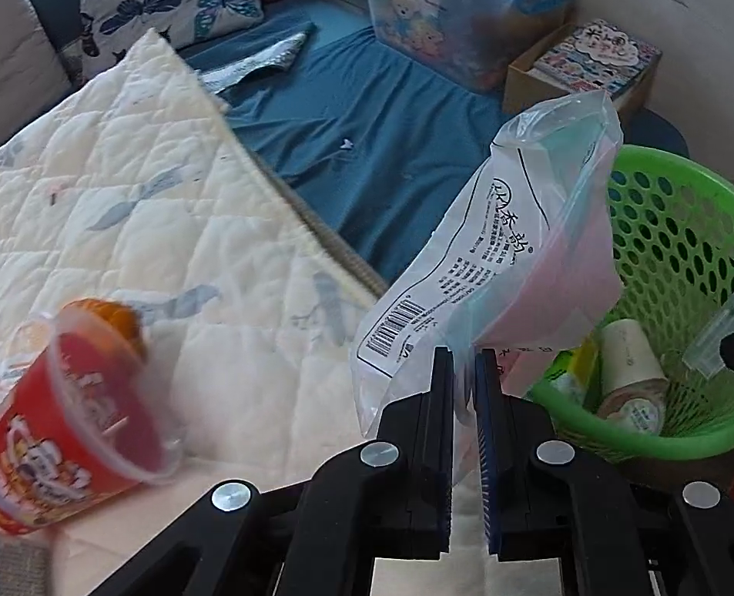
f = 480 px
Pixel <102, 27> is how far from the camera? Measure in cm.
104.8 centimeters.
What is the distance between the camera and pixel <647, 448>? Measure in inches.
8.8 inches.
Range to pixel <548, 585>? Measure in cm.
17.1 centimeters.
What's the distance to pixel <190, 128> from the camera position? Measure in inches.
14.1 inches.
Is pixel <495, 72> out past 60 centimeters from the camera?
Yes.
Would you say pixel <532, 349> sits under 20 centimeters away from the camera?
Yes.
